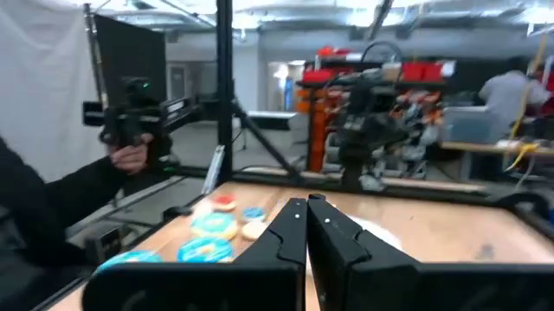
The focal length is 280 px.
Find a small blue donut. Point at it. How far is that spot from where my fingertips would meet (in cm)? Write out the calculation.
Where the fingertips would meet: pixel (305, 204), depth ~ 10.9 cm
Small blue donut: pixel (253, 212), depth ~ 59.1 cm
Ahead = object depth - fingertip depth = 59.1 - 10.9 = 48.2 cm
Right of the fingertips ~ -6.4 cm
Down from the fingertips ~ 10.0 cm
Distance = sqrt(ahead**2 + right**2 + down**2) = sqrt(48.2**2 + (-6.4)**2 + 10.0**2) = 49.6 cm
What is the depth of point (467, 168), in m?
2.44
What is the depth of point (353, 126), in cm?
55.7
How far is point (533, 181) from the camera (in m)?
2.64
